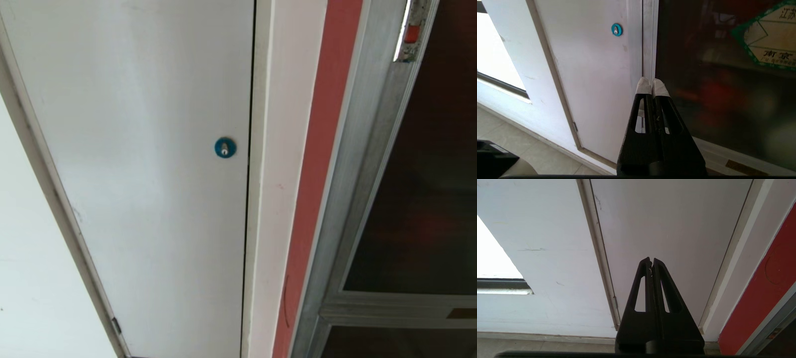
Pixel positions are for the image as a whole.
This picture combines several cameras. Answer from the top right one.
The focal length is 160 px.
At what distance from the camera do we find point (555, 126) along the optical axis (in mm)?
1331

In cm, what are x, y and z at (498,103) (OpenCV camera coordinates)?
(-151.7, 14.7, 174.6)

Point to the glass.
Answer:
(713, 94)

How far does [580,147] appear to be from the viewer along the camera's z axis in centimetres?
137.3

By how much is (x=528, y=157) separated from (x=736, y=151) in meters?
1.762

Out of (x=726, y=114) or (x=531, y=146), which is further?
(x=531, y=146)

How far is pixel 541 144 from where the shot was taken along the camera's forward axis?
1.626 m

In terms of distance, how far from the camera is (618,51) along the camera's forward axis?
700 millimetres

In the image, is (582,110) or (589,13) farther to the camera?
(582,110)

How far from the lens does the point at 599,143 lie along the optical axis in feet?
3.946

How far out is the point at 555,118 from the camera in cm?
125.6

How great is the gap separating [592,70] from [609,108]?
24.1 centimetres

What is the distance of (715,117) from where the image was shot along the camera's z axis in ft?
1.414

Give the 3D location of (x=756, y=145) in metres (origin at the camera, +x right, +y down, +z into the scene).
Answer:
(0.299, 0.141, 0.402)

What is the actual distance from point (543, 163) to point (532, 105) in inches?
22.05

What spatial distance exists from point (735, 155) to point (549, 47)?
0.975 m

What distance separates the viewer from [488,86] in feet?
5.287

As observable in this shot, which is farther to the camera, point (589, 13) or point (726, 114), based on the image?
point (589, 13)
